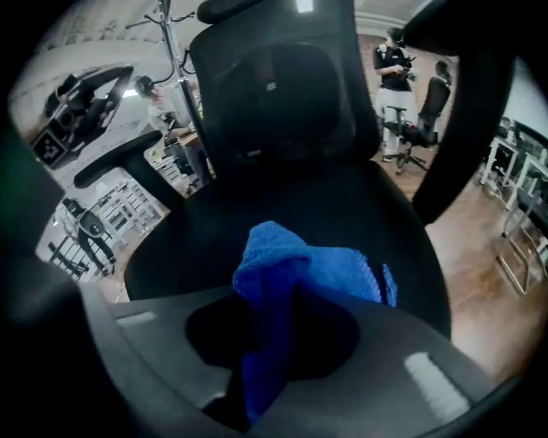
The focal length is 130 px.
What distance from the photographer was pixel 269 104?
0.240 metres

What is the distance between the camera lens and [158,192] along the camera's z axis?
0.274m

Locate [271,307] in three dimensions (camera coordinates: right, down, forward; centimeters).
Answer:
(-0.3, 6.0, 7.5)

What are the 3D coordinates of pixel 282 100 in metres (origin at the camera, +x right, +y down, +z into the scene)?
(0.014, -0.258, 0.228)

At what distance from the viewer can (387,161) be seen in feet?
4.348

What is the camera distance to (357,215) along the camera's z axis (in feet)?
0.566

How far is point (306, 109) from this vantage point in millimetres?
230

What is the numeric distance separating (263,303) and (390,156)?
83.74 inches

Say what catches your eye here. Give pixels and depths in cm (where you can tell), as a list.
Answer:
- cloth [299,270]: 8.1 cm
- chair seat [223,231]

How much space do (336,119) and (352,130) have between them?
1.76 inches

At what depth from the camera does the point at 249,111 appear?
10.25 inches

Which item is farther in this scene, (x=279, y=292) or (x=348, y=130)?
(x=348, y=130)

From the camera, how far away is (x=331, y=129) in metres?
0.253

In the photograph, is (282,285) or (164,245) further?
(164,245)

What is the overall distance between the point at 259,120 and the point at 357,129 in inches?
9.19

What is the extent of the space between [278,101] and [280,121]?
4.5cm

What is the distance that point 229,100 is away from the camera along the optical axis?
0.835 feet

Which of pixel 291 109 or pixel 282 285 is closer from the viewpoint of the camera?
pixel 282 285
